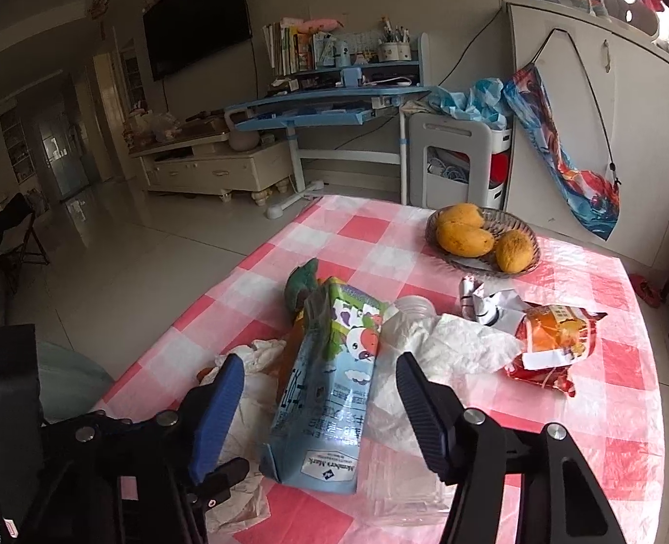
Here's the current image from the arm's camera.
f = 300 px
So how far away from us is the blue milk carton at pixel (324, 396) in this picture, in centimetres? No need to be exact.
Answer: 14 cm
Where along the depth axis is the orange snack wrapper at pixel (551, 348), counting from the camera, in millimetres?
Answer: 178 mm
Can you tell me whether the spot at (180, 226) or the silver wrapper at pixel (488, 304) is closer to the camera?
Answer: the silver wrapper at pixel (488, 304)
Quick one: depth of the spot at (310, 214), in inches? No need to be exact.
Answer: 17 in
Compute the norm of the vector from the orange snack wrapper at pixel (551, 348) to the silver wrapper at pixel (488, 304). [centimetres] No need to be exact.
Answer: 6 cm
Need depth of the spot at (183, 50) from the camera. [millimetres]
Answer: 1490 mm
